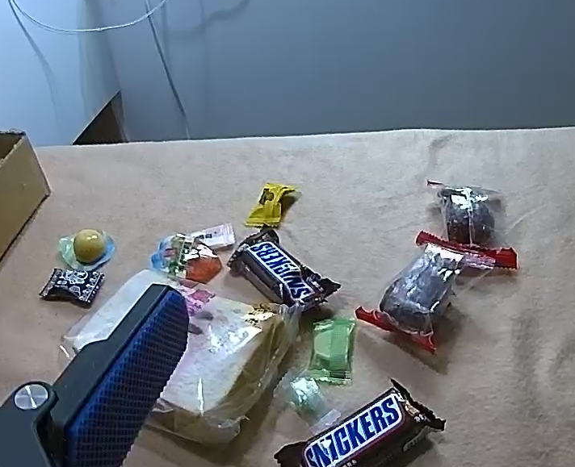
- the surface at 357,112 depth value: 844 millimetres
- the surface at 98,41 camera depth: 825 millimetres
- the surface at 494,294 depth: 284 millimetres
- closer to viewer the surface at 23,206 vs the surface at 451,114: the surface at 23,206
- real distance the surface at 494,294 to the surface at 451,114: 601 millimetres
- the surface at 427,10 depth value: 699 millimetres
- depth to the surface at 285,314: 277 millimetres
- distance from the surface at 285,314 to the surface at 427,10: 614 millimetres
